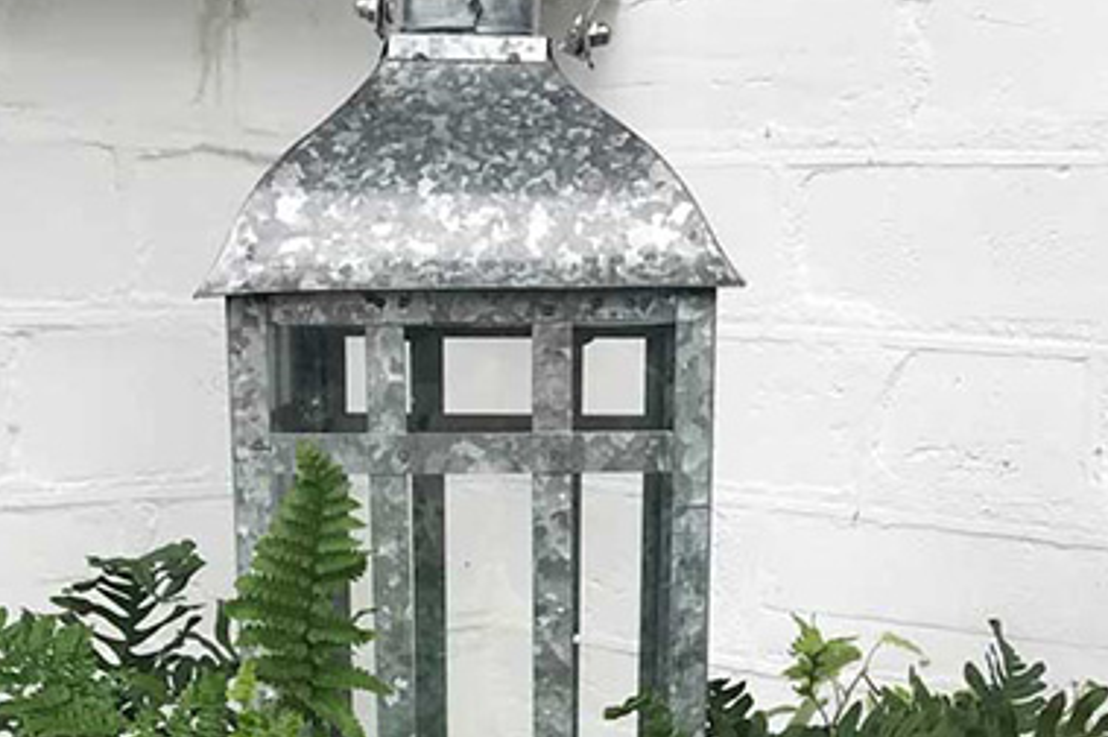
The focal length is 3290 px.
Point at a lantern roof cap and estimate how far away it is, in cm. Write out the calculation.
Position in the image: (472, 188)
Endpoints: (255, 188), (682, 188)
Apparent size = 682 - 255 = 427 px
Physical size ≈ 19.7 cm
Depth = focal length · physical size / apparent size = 3290 · 19.7 / 427 = 151.8 cm
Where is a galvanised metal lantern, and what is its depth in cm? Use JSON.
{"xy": [457, 279], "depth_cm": 150.3}
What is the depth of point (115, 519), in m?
1.926
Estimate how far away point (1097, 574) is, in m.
1.840
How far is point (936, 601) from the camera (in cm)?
191.9
